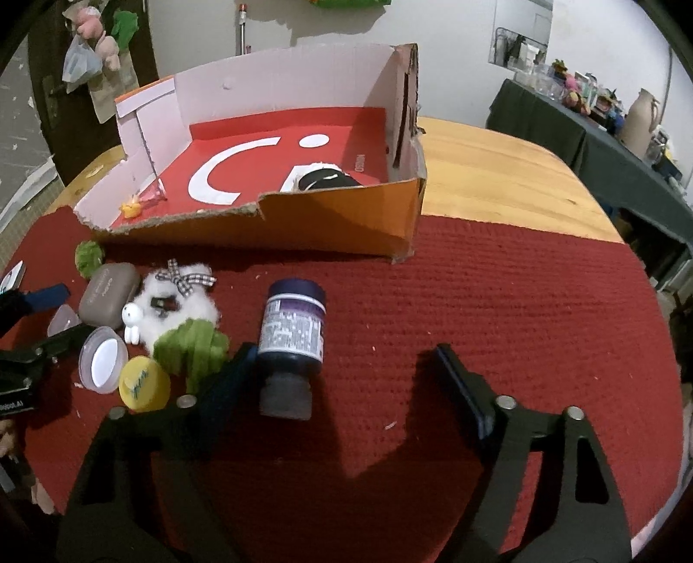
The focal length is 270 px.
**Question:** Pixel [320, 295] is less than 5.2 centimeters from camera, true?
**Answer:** No

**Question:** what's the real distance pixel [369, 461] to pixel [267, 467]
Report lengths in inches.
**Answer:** Approximately 1.7 inches.

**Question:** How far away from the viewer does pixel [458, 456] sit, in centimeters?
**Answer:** It's roughly 8.7 centimeters from the lens.

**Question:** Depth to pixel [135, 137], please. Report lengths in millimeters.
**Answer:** It's roughly 195 millimeters from the lens.

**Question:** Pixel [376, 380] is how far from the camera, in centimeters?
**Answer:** It's 11.3 centimeters away.

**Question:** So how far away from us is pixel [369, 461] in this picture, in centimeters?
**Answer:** Approximately 8.9 centimeters.

